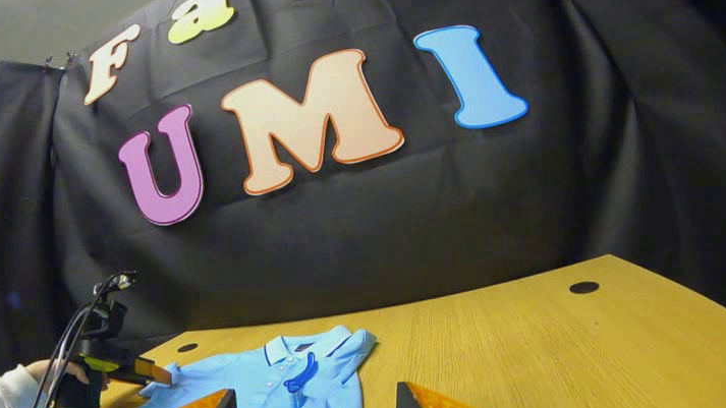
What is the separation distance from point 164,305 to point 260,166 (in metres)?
0.494

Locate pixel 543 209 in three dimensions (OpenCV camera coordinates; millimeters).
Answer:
(387, -3, 621)

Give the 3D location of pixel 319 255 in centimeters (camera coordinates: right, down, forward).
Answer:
(-9.2, 12.5, 67.8)

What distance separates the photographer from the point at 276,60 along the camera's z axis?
0.712 m

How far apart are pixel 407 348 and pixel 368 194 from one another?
356mm

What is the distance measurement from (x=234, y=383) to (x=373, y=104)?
65.7cm

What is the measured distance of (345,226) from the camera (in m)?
0.672

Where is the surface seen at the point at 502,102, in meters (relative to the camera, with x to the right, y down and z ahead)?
(0.311, -0.262, 0.643)

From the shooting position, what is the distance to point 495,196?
63.5 cm

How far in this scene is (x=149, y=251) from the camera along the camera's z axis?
710mm

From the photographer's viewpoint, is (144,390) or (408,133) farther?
(408,133)

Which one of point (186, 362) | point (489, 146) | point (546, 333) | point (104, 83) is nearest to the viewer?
point (546, 333)

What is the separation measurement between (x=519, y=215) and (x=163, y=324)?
3.063ft

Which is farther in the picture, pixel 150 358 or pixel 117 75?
pixel 117 75

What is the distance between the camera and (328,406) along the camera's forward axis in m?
0.295

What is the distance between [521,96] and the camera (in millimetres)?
636

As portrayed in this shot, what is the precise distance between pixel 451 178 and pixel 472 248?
6.56 inches

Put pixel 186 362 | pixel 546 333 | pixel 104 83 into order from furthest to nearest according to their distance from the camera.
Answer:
1. pixel 104 83
2. pixel 186 362
3. pixel 546 333

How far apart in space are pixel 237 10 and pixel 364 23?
0.378 m

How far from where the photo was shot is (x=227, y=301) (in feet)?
2.296

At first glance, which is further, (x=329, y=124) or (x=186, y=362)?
(x=329, y=124)

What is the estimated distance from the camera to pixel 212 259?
70.2 centimetres

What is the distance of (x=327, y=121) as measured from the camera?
689 mm
